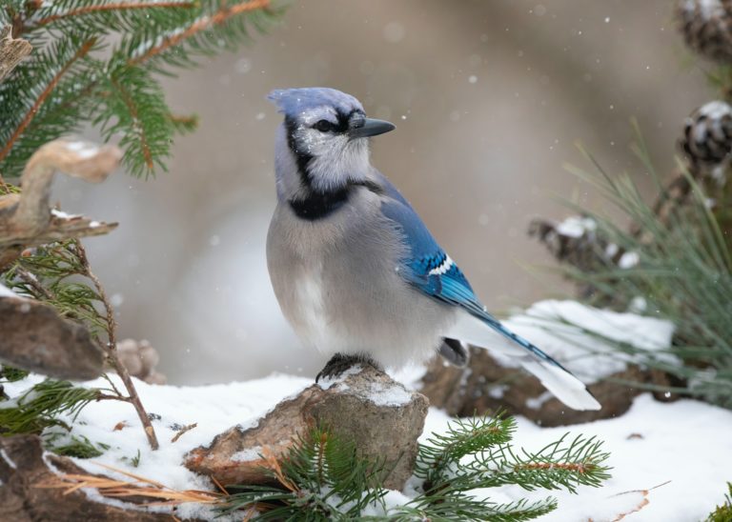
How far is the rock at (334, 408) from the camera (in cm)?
337.7
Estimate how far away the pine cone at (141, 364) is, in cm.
355.9
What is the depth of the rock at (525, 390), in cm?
361.9
